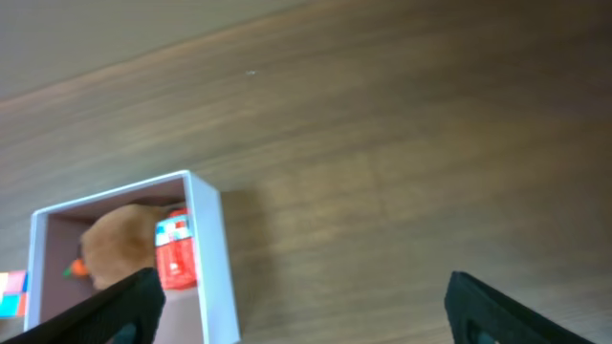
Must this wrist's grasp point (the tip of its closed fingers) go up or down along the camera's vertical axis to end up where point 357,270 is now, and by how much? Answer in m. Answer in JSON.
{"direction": "down", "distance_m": 0.085}

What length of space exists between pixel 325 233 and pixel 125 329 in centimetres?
32.3

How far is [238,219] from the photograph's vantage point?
0.412m

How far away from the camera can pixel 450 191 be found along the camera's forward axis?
1.272 feet

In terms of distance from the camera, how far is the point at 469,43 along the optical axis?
17.91 inches

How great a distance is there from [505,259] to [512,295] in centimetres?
3.9

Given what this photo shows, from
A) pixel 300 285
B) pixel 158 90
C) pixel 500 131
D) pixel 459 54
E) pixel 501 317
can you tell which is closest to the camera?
pixel 501 317

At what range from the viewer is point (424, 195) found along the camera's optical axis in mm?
390

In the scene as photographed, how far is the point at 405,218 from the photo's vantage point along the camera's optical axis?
1.260 ft

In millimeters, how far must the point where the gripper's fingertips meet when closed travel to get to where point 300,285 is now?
298

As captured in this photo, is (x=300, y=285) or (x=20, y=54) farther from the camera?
(x=20, y=54)

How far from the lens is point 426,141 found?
414 millimetres

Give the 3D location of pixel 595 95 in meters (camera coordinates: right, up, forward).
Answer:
(0.383, 0.099, 0.403)

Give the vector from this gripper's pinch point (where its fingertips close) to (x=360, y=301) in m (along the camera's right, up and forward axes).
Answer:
(0.067, -0.117, 0.264)

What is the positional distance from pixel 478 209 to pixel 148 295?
38.7 cm

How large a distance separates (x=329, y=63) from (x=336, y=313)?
35.1cm

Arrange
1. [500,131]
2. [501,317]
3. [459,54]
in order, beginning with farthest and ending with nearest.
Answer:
1. [459,54]
2. [500,131]
3. [501,317]

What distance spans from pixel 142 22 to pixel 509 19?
0.558 metres

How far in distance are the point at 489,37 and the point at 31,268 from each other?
659mm

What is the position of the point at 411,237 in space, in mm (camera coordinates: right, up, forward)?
(131, -81, 375)

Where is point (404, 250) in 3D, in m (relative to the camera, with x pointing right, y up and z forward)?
(0.122, -0.096, 0.371)

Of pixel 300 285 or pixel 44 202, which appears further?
pixel 44 202

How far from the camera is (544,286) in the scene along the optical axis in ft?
1.114

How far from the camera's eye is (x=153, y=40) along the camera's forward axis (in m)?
0.513

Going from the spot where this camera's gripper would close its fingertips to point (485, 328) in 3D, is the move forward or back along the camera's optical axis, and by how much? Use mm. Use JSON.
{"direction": "back", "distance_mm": 20}

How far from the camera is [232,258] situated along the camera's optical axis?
1.297 ft
